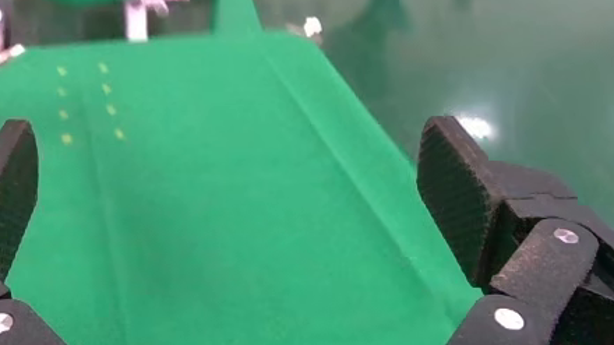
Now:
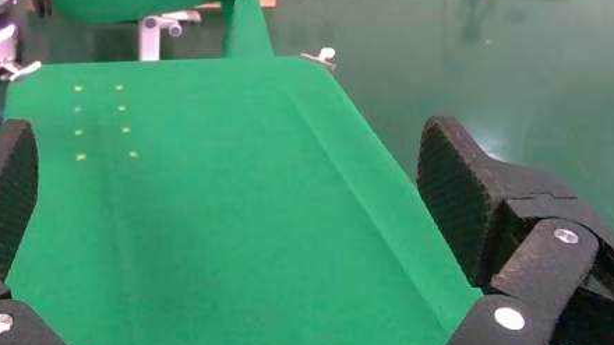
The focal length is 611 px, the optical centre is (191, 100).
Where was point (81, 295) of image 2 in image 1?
[70, 279]
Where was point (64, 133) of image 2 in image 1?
[50, 116]
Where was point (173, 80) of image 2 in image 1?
[158, 58]
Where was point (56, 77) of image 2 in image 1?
[40, 60]
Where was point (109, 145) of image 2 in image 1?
[95, 127]
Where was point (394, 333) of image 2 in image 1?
[386, 304]
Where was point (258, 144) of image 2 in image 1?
[246, 120]
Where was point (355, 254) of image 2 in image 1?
[345, 227]
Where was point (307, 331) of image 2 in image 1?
[299, 306]
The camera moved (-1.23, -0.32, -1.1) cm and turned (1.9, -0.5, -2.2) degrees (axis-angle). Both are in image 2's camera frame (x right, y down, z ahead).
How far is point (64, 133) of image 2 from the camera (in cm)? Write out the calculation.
Same point in image 1: (50, 116)
Lens distortion: small
Corrected for the turn = (50, 116) rotated by (-1.9, 0.5, 2.2) degrees = (55, 131)
Parallax in x = 55 - 64 = -9 px, too small to triangulate
Depth: about 85.4 cm
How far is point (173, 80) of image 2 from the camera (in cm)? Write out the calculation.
Same point in image 1: (158, 58)
Lens distortion: small
Corrected for the turn = (158, 58) rotated by (-1.9, 0.5, 2.2) degrees = (165, 77)
Parallax in x = 165 - 173 = -8 px, too small to triangulate
Depth: about 97.2 cm
